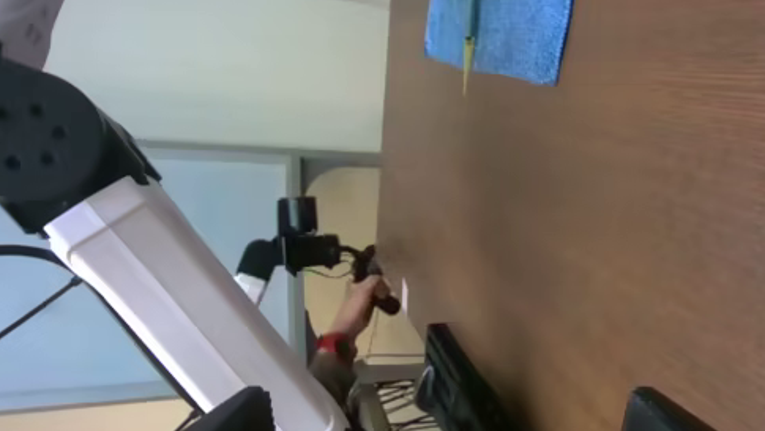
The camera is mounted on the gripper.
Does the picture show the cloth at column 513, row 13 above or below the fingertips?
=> The cloth at column 513, row 13 appears above the fingertips in the picture.
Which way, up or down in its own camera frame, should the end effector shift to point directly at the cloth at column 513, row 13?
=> Up.
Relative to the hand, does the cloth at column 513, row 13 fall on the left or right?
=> Easy: right.
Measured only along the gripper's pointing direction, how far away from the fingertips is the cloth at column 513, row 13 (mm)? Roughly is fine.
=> 360 millimetres ahead.
